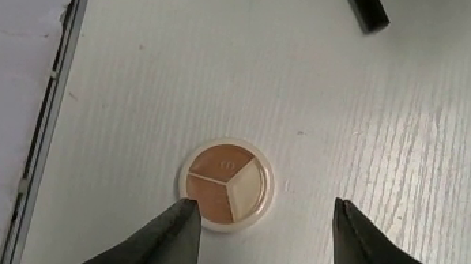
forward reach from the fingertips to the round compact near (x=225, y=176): 84 mm
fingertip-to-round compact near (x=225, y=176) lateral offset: left by 27 mm
